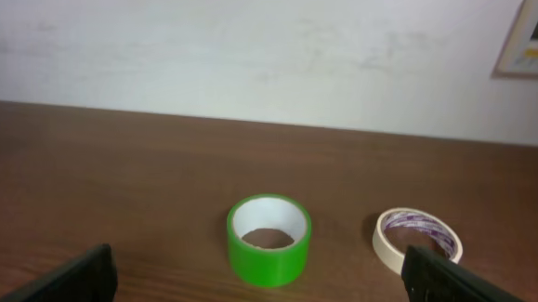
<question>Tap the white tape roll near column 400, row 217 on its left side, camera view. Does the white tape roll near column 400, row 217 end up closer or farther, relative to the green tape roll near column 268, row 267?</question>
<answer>Farther</answer>
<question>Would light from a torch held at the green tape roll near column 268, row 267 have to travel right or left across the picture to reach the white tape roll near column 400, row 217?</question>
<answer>Right</answer>
